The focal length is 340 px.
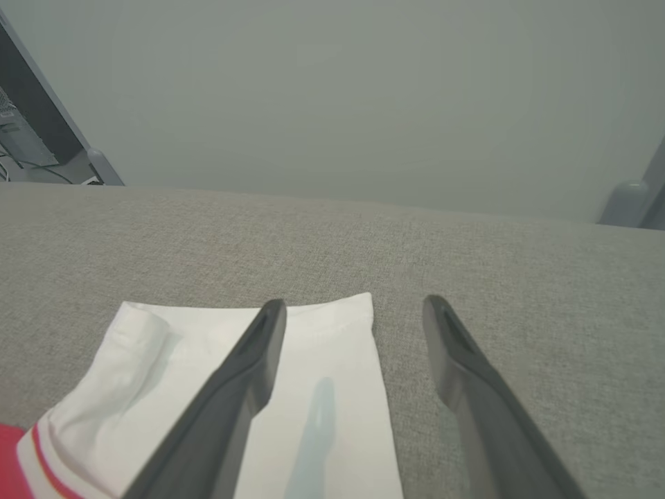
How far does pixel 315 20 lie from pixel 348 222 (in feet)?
0.941

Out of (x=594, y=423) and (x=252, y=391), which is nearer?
(x=252, y=391)

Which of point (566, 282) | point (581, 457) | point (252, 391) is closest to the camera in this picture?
point (252, 391)

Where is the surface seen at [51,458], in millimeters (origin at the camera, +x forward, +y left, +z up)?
(135, 111, -82)

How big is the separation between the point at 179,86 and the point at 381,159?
0.318 metres

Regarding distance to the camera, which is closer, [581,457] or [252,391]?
[252,391]

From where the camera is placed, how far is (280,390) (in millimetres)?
152

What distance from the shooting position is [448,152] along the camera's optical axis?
46.3cm

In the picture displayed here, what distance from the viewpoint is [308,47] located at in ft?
1.376

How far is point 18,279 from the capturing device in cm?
24.4

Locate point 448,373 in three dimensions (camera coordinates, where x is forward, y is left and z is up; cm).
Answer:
(8.4, -2.9, -3.1)

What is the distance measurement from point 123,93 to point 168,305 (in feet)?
1.652

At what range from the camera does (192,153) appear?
607mm

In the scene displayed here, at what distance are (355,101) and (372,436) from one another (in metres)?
0.416

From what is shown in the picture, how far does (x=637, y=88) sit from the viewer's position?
1.119 ft

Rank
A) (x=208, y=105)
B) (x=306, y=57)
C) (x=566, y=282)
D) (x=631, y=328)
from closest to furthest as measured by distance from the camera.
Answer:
1. (x=631, y=328)
2. (x=566, y=282)
3. (x=306, y=57)
4. (x=208, y=105)

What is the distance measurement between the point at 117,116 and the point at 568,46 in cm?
66.1

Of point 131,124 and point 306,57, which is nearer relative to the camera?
point 306,57

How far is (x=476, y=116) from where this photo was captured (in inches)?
16.41

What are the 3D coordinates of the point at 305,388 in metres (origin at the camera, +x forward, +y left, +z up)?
(0.152, 0.012, -0.061)

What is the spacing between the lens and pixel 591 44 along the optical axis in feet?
1.076

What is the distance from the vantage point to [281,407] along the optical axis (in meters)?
0.148

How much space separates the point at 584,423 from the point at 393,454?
7.8 centimetres
